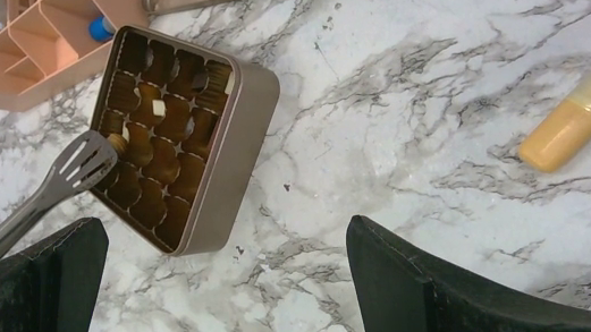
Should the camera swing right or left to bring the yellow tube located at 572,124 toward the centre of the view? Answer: right
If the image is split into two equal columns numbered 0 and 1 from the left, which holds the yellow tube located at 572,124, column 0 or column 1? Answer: column 1
